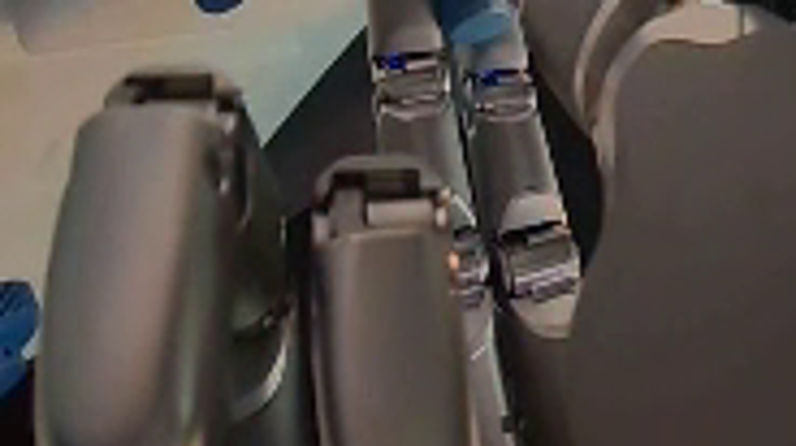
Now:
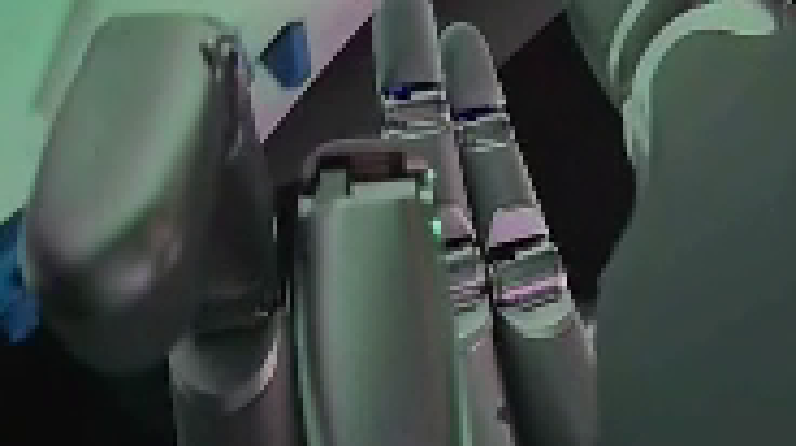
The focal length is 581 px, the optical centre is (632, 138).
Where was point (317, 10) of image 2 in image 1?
[260, 73]
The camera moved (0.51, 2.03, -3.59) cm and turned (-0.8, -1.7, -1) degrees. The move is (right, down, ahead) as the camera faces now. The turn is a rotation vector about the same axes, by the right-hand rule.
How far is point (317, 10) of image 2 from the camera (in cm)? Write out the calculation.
Same point in image 1: (260, 73)
Lens distortion: too large to triangulate
Depth by eye ≈ 22.9 cm
